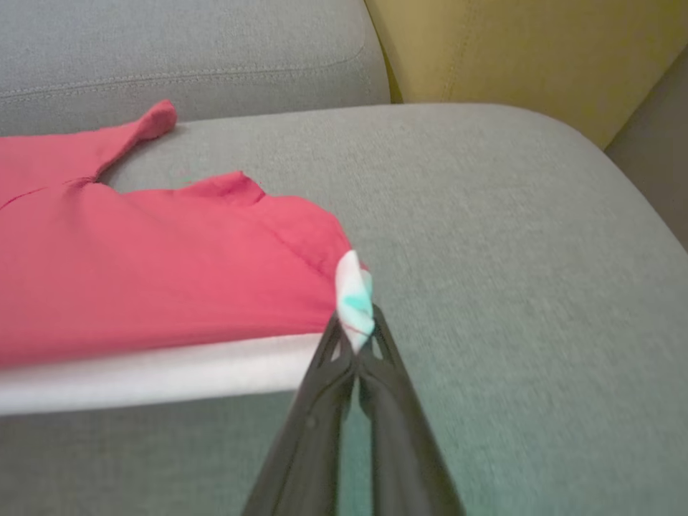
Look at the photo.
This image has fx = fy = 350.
Going by depth from the camera, is the garment @ 72,265 the nearer one relative to the surface at 226,419? Answer in JSON.
Answer: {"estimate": false}
Distance of the garment @ 72,265 relative to the surface at 641,133, in centimetres? Answer in JSON.
Answer: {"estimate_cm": 62.9}
what's the real distance the surface at 443,296 to the surface at 226,419
In centimetres, please. Answer in JSON.
Answer: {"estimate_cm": 12.1}
What's the depth to the surface at 169,94, in centimetres? Answer in JSON.
Answer: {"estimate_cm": 36.6}
